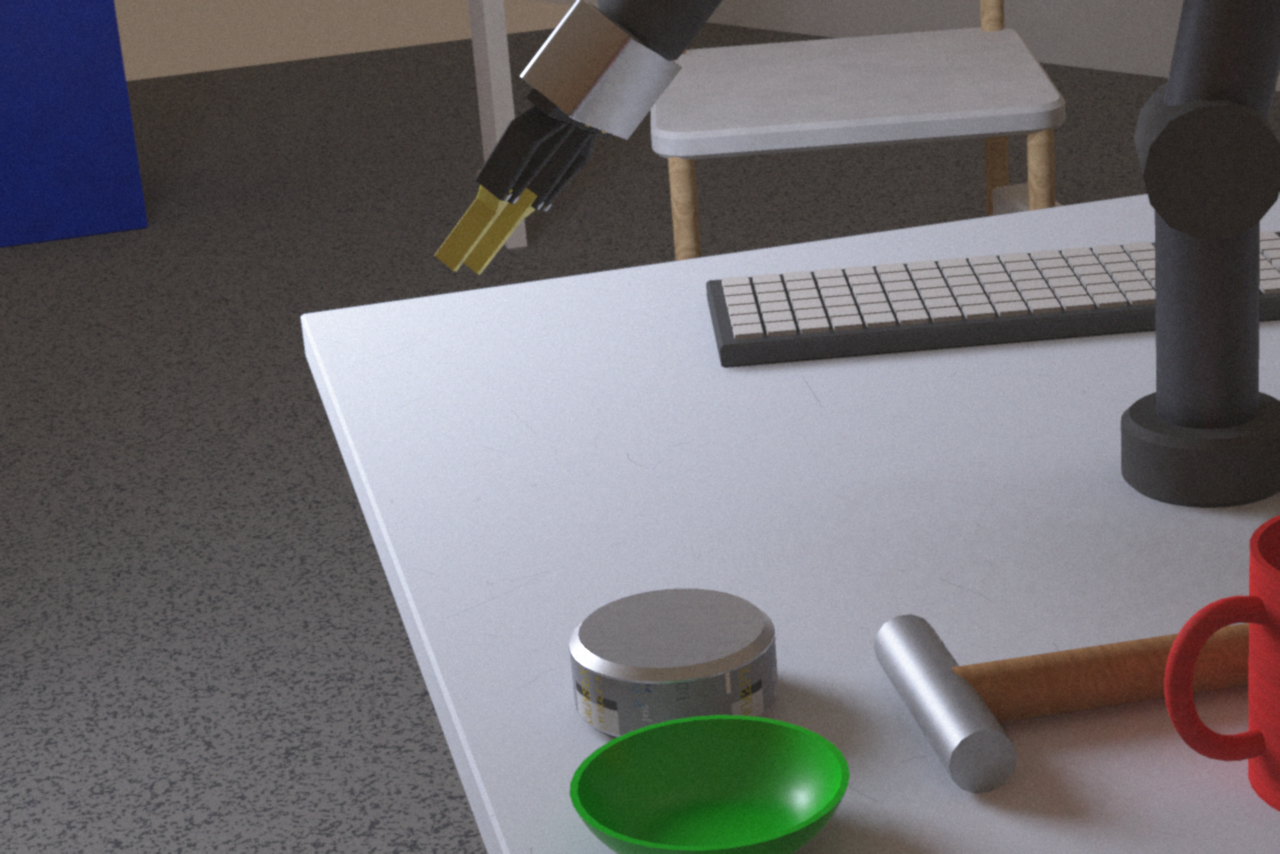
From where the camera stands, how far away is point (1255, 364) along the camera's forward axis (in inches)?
48.03

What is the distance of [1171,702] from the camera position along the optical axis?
93.5cm

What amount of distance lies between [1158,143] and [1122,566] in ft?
0.632

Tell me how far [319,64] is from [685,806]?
180.13 inches

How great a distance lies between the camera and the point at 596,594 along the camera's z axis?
118.1cm

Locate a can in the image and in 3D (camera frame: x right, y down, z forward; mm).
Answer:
(672, 659), at (13, 93, 1029)

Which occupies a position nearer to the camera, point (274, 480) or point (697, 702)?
point (697, 702)

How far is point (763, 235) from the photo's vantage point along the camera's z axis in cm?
395.2

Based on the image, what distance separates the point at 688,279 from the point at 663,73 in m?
0.371

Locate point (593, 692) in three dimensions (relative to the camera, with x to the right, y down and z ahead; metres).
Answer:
(-0.019, 0.107, 1.039)

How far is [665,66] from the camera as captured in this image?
1263 mm

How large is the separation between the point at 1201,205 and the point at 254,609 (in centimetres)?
175.2

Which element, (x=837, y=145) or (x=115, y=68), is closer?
(x=837, y=145)

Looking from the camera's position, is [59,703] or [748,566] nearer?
[748,566]

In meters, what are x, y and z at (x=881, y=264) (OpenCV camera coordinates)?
(0.148, -0.099, 1.571)

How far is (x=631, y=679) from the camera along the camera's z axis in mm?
1024

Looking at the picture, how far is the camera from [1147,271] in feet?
4.975

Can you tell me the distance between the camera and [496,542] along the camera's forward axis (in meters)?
1.249

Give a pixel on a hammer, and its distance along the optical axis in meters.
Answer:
[1030, 688], 1.018 meters
